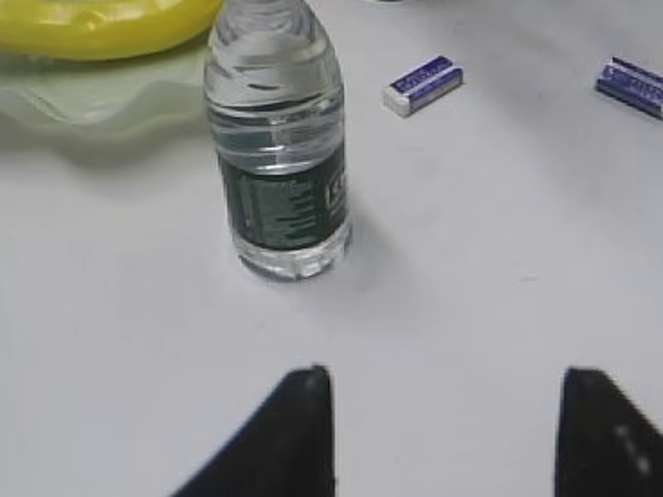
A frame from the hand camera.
Is the target, the bottle at column 272, row 87, left or right of where the fingers are? Answer: The answer is left.
How far forward must the end effector still travel before its fingertips draw even with the bottle at column 272, row 87, in mm? Answer: 245 mm from the fingertips.
